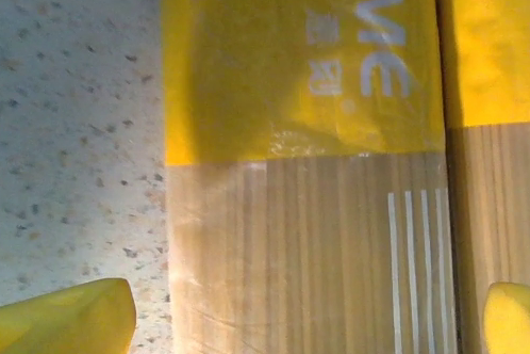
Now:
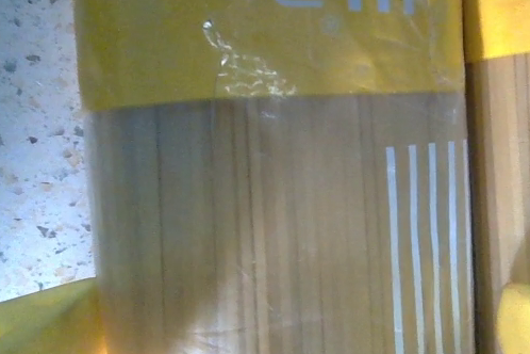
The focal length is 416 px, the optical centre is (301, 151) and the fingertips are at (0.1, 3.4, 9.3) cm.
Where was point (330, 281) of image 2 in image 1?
[349, 289]
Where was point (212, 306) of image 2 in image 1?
[261, 305]
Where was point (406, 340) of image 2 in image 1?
[403, 338]
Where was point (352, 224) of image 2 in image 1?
[364, 248]
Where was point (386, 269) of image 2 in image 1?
[389, 283]
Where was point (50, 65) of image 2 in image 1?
[139, 128]
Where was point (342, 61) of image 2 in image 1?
[357, 130]
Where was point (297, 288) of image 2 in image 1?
[324, 293]
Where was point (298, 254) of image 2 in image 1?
[324, 269]
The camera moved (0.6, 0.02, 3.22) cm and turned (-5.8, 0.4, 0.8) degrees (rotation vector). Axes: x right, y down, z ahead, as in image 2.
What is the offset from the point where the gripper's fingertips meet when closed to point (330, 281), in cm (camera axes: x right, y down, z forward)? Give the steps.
Same point in image 1: (349, 289)
Lens distortion: small
With the camera's turn undone = (349, 289) rotated by (5.8, -0.4, -0.8) degrees = (346, 243)
Disparity in y = 243 - 281 = -38 px
Pixels from centre = 243 - 151 = 92 px
Depth = (focal length * move down - pixels from centre * move ahead) / disparity = (416 * 0.02 - 92 * 3.22) / (-38) = (8.32 - 296.24) / (-38) = -287.92 / (-38) = 7.6 cm
Right of the camera = (x - centre x) * depth / focal length = (330 - 301) * 7.6 / 416 = 0.5 cm
Down from the camera = (y - centre y) * depth / focal length = (281 - 151) * 7.6 / 416 = 2.4 cm
From the fingertips = (right, down, depth) - fingertips = (0.5, 2.4, 7.6) - (0.1, 3.4, 9.3) = (0.4, -1.0, -1.7) cm
Between the fingers? maybe
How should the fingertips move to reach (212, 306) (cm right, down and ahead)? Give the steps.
Same point in image 1: (261, 305)
Lens distortion: small
With the camera's turn undone = (261, 305) rotated by (5.8, -0.4, -0.8) degrees = (261, 259)
Disparity in x = 261 - 212 = 49 px
Pixels from centre = 261 - 301 = -40 px
Depth = (focal length * move right - pixels from centre * move ahead) / disparity = (416 * 0.6 - (-40) * 3.22) / 49 = (249.6 - (-128.8)) / 49 = 378.4 / 49 = 7.7 cm
Right of the camera = (x - centre x) * depth / focal length = (212 - 301) * 7.7 / 416 = -1.6 cm
Down from the camera = (y - centre y) * depth / focal length = (306 - 151) * 7.7 / 416 = 2.9 cm
From the fingertips = (right, down, depth) - fingertips = (-1.6, 2.9, 7.7) - (0.1, 3.4, 9.3) = (-1.7, -0.5, -1.6) cm
Between the fingers? maybe
